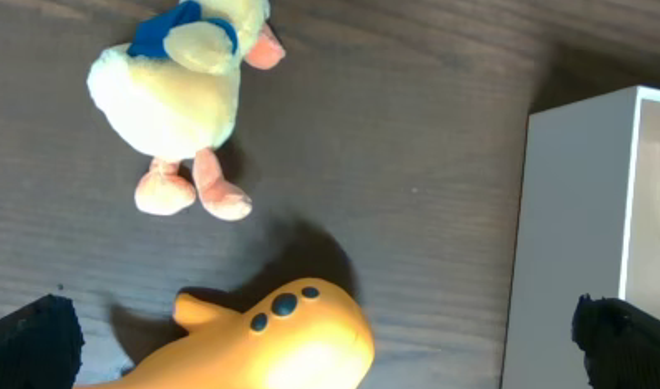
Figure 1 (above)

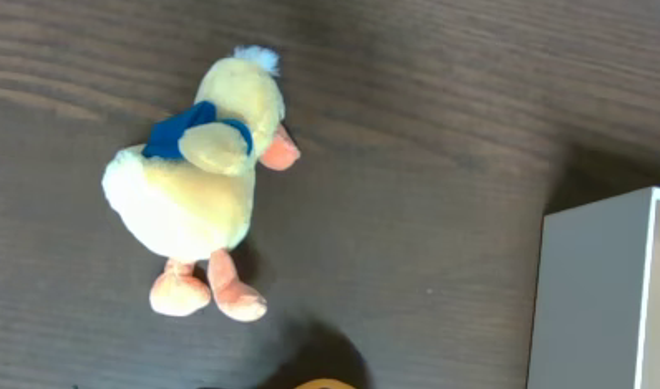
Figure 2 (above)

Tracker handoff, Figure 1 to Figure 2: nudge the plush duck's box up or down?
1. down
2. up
1
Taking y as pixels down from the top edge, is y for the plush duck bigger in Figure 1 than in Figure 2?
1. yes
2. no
2
